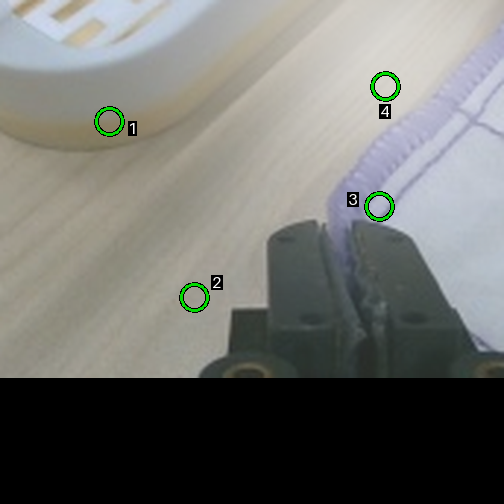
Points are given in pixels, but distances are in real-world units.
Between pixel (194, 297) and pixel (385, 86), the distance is 71 mm.
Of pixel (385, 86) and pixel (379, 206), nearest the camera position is pixel (379, 206).
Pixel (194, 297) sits 125 mm from the camera.
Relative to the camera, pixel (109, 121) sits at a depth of 139 mm.
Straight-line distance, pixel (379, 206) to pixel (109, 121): 60 mm.
